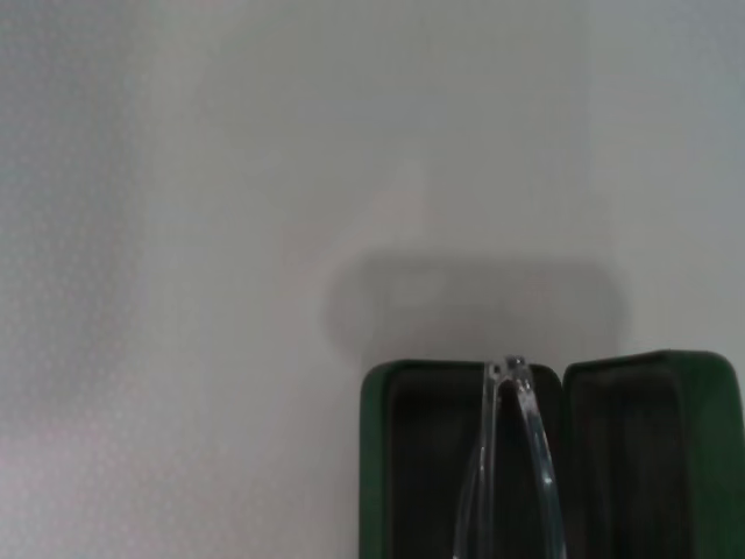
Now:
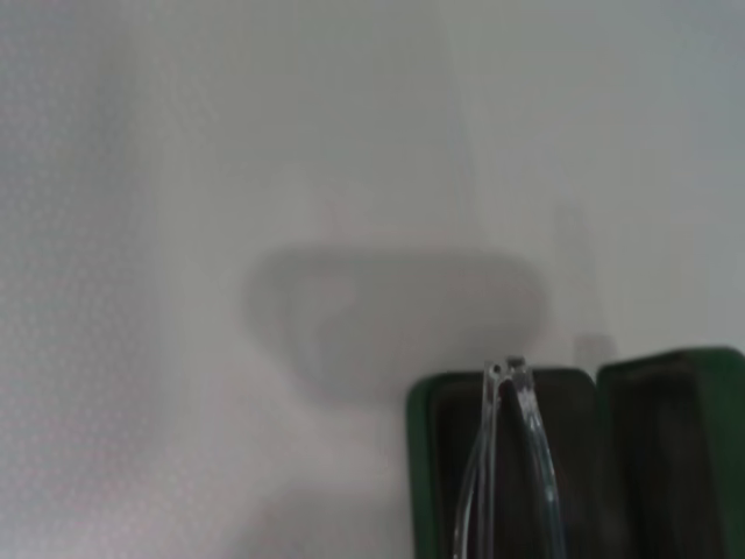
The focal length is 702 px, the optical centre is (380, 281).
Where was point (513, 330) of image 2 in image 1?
[502, 333]
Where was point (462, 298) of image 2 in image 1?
[451, 293]
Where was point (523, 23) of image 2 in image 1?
[562, 23]
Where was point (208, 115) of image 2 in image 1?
[215, 75]
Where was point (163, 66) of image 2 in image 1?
[178, 23]
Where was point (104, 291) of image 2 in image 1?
[81, 231]
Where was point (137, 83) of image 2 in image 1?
[150, 35]
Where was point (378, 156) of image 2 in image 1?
[385, 138]
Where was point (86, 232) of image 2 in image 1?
[74, 171]
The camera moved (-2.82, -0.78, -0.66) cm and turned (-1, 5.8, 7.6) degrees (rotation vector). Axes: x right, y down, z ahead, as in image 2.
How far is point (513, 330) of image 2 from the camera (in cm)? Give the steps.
In image 1: (502, 333)
Lens distortion: small
With the camera's turn undone = (502, 333) rotated by (1, -5.8, -7.6) degrees = (435, 308)
Shift in x = 435 - 513 = -78 px
Pixels from centre = 435 - 380 = 55 px
Depth = (focal length * move right - pixels from centre * move ahead) / shift = (702 * (-2.82) - 55 * (-0.66)) / (-78) = (-1979.64 - (-36.3)) / (-78) = -1943.34 / (-78) = 24.9 cm
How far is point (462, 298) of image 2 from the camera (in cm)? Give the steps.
In image 1: (451, 293)
Lens distortion: small
With the camera's turn undone = (451, 293) rotated by (1, -5.8, -7.6) degrees = (380, 276)
Shift in x = 380 - 462 = -82 px
Pixels from centre = 380 - 380 = 0 px
Depth = (focal length * move right - pixels from centre * move ahead) / shift = (702 * (-2.82) - 0 * (-0.66)) / (-82) = (-1979.64 - 0) / (-82) = -1979.64 / (-82) = 24.1 cm
